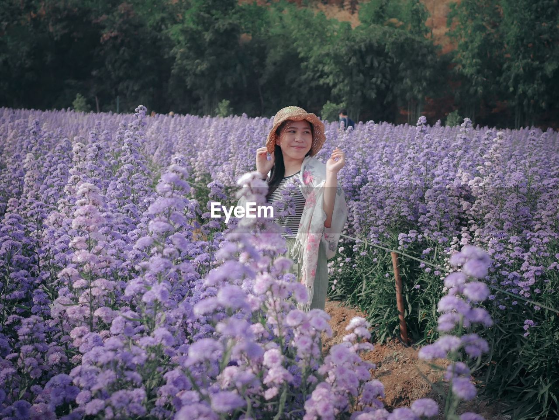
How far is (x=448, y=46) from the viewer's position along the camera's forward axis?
23781 millimetres

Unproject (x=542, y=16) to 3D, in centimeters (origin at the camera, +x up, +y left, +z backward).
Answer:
(698, -947, -1997)

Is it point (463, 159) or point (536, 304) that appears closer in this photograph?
point (536, 304)

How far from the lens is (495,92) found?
69.7 feet

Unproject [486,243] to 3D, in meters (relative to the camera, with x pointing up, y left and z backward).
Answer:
(-0.23, -1.43, -3.84)

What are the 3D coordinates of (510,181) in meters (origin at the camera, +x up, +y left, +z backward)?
(0.23, -1.84, -4.41)

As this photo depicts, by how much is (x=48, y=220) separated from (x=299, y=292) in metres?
2.30

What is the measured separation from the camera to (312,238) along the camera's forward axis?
2791mm

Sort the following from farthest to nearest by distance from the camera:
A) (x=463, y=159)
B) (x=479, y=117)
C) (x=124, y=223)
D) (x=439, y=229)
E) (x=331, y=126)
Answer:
1. (x=479, y=117)
2. (x=331, y=126)
3. (x=463, y=159)
4. (x=439, y=229)
5. (x=124, y=223)

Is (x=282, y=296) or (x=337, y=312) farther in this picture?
(x=337, y=312)

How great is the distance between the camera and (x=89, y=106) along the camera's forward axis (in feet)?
79.2

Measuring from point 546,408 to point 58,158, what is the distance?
4.71 metres

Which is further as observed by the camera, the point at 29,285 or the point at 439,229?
the point at 439,229

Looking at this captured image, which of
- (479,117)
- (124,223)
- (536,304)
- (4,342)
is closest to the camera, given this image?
(4,342)

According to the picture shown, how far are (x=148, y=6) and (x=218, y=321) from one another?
29586 millimetres

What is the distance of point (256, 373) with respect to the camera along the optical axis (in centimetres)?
174

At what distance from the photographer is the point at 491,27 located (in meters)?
21.6

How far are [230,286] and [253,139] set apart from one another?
19.9ft

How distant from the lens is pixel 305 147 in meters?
3.05

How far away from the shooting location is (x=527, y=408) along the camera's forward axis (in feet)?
10.2

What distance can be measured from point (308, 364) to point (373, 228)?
279 cm

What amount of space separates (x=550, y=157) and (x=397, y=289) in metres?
4.56

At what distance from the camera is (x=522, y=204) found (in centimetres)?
442
